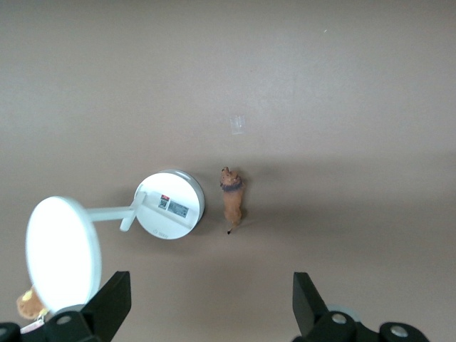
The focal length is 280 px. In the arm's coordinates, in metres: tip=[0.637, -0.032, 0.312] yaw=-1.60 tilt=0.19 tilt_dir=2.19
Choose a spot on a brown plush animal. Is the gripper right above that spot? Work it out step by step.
Brown plush animal: at (231, 184)
Going straight down, the gripper lands at: (251, 173)
Offset right in the image ~ -0.023 m
Offset up in the image ~ -0.002 m
Image right, in the arm's axes = (cos(yaw), sin(yaw)) = (cos(-1.60), sin(-1.60)) = (-0.029, -1.000)
Image up, in the arm's axes = (-sin(yaw), cos(yaw)) = (1.000, -0.029)
Move = offset right * image right + offset up * image up = -0.023 * (-0.029, -1.000) + (-0.002) * (1.000, -0.029) = (-0.001, 0.023) m
Goal = tip + move = (0.637, -0.032) + (-0.001, 0.023) = (0.636, -0.009) m
Length of the move = sqrt((-0.001)**2 + 0.023**2) = 0.023 m
Lined up (within 0.02 m)? 0.023 >= 0.02, so no
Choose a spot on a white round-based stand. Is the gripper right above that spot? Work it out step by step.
White round-based stand: at (62, 246)
Going straight down, the gripper lands at: (251, 173)
Offset right in the image ~ -0.165 m
Offset up in the image ~ -0.025 m
Image right, in the arm's axes = (cos(yaw), sin(yaw)) = (cos(-1.60), sin(-1.60)) = (-0.029, -1.000)
Image up, in the arm's axes = (-sin(yaw), cos(yaw)) = (1.000, -0.029)
Move = offset right * image right + offset up * image up = -0.165 * (-0.029, -1.000) + (-0.025) * (1.000, -0.029) = (-0.020, 0.166) m
Goal = tip + move = (0.637, -0.032) + (-0.020, 0.166) = (0.617, 0.134) m
Length of the move = sqrt((-0.020)**2 + 0.166**2) = 0.167 m
Lined up (within 0.02 m)? 0.167 >= 0.02, so no
